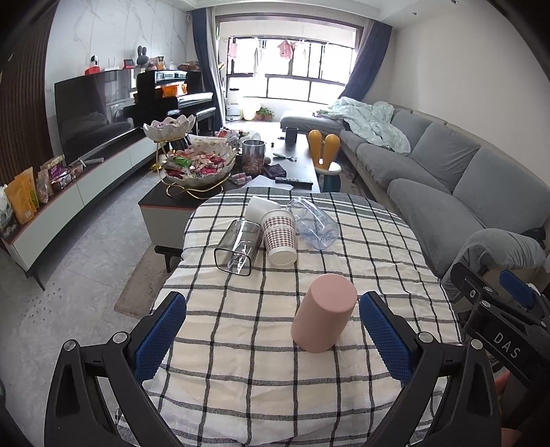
### Making a collage where they overlap and the real depth order is kept, which of the pink cup near <325, 309> or the white cup near <258, 205> goes in front? Return JSON.
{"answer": "the pink cup"}

### Cutting a taut straight cable from the camera to each object, which object, the pink cup near <325, 309> or the white cup near <258, 205>, gets the shorter cable? Return JSON.
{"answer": "the pink cup"}

### If you read the image row by row starting at the top edge, which of the pink cup near <325, 309> or the white cup near <258, 205> comes up first? Return JSON.
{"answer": "the white cup"}

